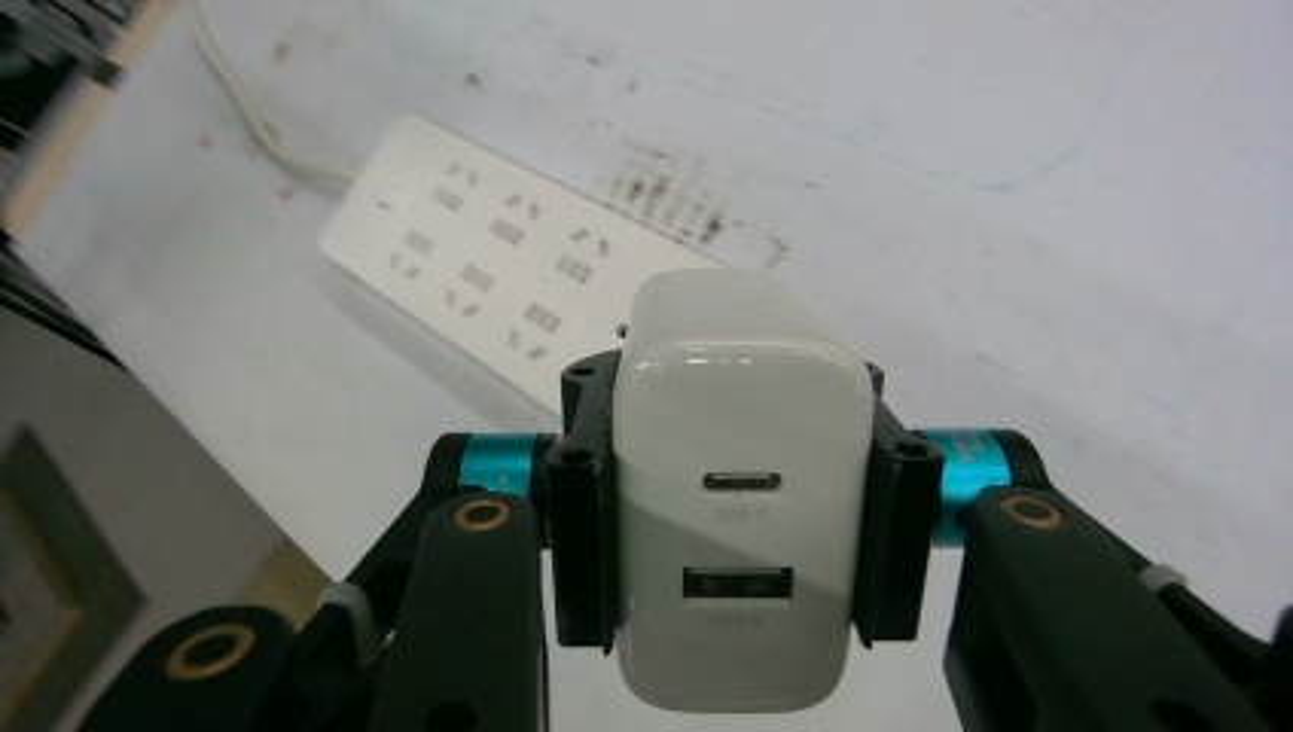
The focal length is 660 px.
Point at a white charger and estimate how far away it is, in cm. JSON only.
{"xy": [742, 385], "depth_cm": 7.8}
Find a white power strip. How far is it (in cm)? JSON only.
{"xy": [510, 263], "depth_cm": 29.6}
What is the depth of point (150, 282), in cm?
42.5
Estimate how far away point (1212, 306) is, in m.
0.228
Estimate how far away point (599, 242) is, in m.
0.283
